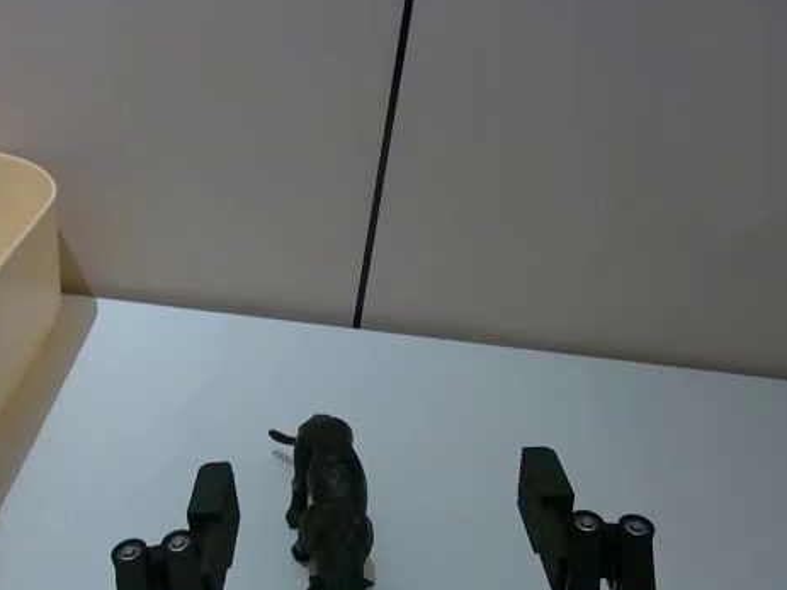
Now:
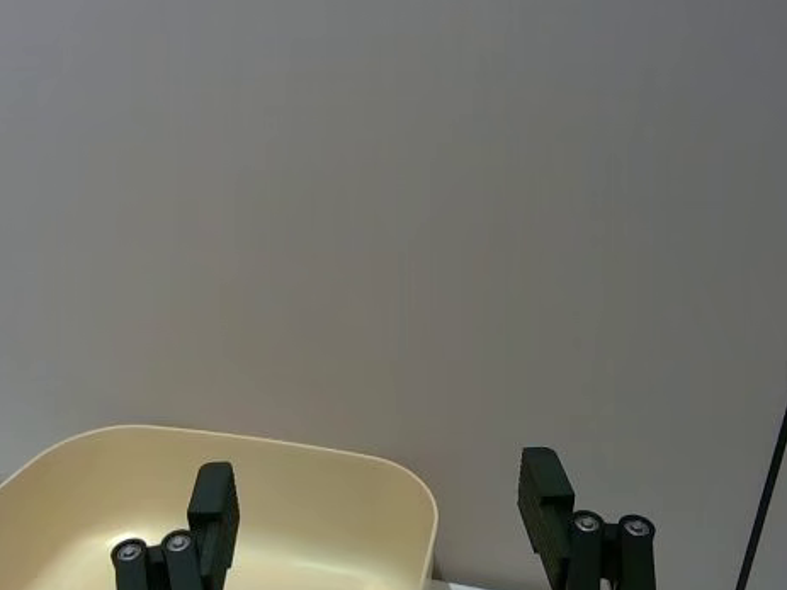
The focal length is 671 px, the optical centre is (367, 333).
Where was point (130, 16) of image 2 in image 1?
out of view
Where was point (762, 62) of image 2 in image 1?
out of view
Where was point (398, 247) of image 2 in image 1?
out of view
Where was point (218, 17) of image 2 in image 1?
out of view
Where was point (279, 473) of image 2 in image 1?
out of view
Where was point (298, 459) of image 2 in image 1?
out of view
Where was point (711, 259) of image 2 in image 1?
out of view
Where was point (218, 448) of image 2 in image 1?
out of view
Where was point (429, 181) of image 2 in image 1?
out of view
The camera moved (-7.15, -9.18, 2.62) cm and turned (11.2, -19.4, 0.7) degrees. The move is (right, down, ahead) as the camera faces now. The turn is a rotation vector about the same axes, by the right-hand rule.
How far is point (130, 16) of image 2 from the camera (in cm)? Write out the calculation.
Match in image 1: out of view, so can't triangulate
Depth by eye ≈ 32.1 cm
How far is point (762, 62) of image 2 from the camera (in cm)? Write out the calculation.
Match in image 1: out of view, so can't triangulate
Depth by eye ≈ 26.6 cm
